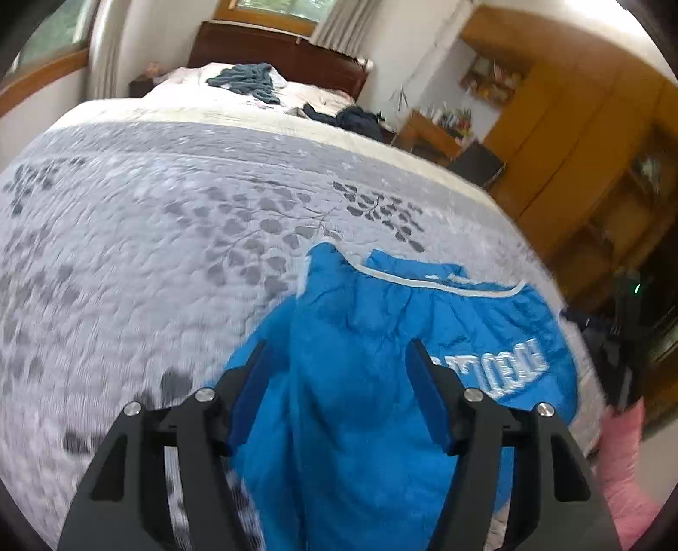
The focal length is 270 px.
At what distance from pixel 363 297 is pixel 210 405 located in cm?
16.4

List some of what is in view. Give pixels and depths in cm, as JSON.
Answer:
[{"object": "blue padded jacket", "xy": [381, 350], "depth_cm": 18.9}]

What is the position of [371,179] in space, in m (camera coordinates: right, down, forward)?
(0.067, -0.197, 0.520)

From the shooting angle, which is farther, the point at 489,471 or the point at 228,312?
the point at 228,312

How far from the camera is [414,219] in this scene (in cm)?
48.2

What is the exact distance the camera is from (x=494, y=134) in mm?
1686

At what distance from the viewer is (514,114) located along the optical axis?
1.489m

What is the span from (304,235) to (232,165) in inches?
6.94

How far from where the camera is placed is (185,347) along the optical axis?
0.602ft

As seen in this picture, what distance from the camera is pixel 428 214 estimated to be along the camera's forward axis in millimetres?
526

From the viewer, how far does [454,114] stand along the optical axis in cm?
269.1

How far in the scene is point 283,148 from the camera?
0.462 meters

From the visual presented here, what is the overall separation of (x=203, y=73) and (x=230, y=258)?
234.2 cm

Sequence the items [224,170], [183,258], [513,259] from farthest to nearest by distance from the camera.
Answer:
[513,259] > [224,170] > [183,258]

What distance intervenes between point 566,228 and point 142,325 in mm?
1978

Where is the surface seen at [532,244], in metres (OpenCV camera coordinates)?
(1.328, -0.223, 1.479)

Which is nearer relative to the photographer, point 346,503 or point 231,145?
point 346,503

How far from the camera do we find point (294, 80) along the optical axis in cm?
209.9
